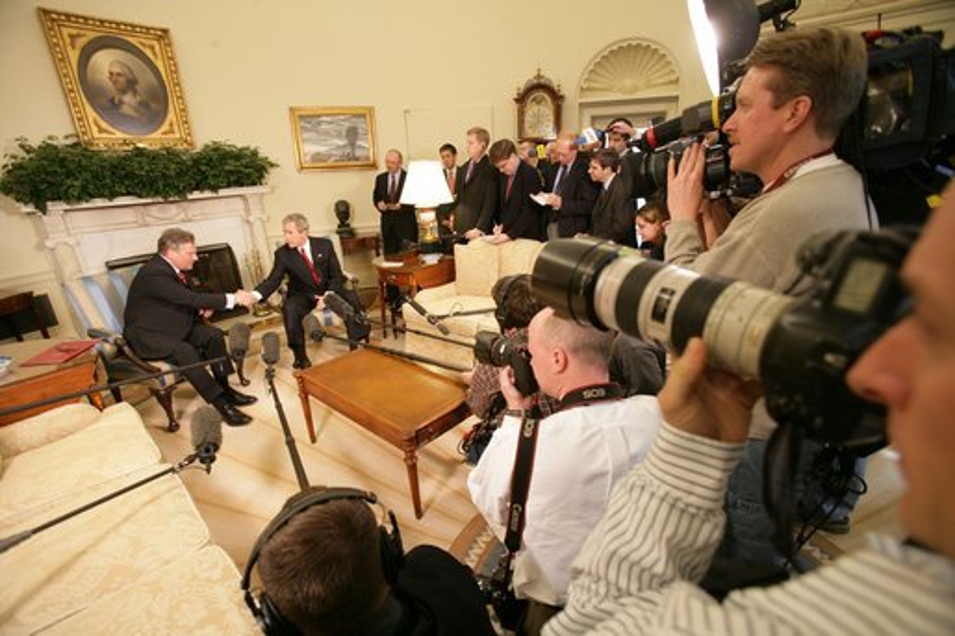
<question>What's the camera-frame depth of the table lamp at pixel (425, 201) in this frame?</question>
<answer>446.1 cm</answer>
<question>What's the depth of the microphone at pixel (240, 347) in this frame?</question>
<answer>244.0 cm</answer>
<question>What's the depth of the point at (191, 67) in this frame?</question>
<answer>503.2 cm</answer>
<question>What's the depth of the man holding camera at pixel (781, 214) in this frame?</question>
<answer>130.9 cm</answer>
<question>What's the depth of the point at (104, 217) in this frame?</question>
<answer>456.2 cm</answer>
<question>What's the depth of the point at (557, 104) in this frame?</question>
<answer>626.0 cm</answer>
